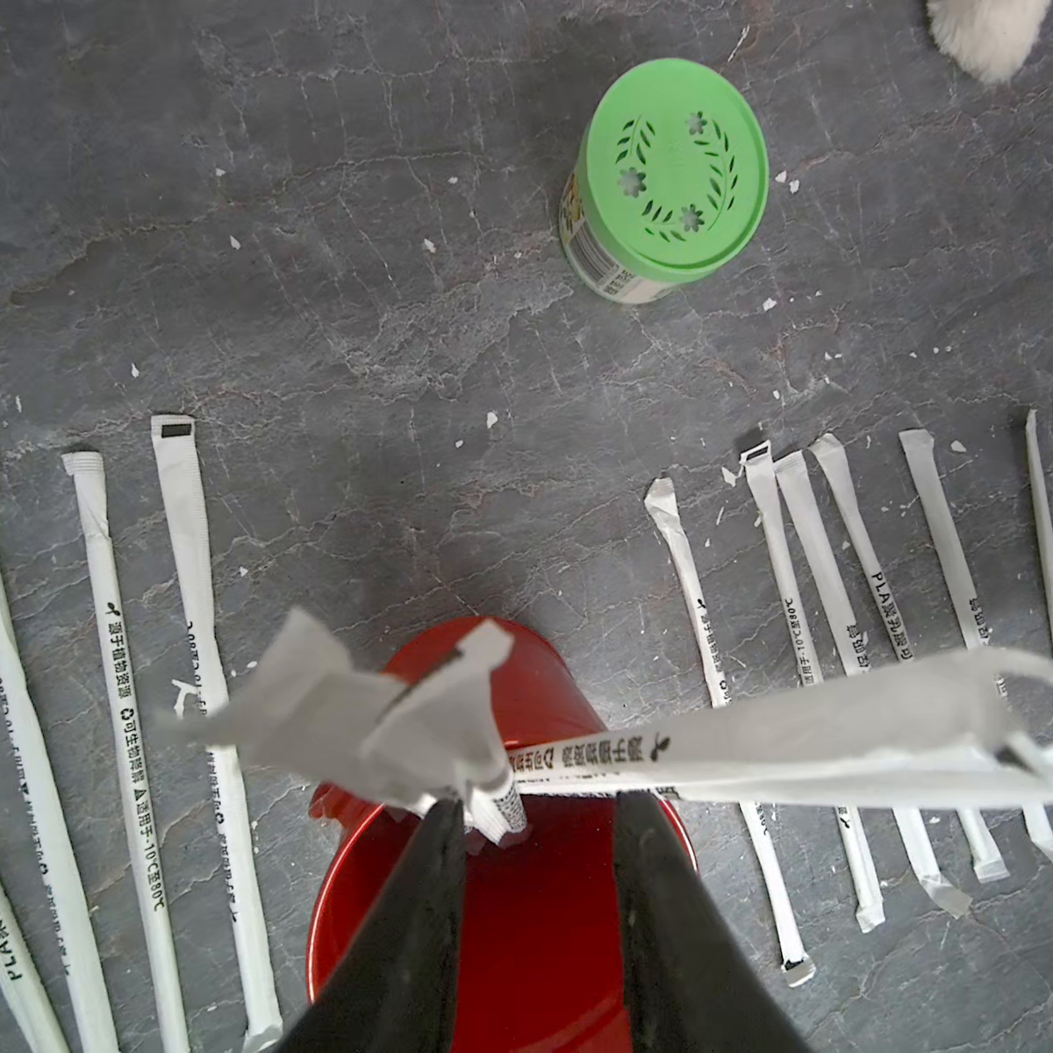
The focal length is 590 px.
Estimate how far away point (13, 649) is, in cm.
21.1
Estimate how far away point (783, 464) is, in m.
0.27
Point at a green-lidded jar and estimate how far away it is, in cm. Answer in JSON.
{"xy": [662, 199], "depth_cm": 20.5}
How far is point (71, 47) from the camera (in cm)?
20.9
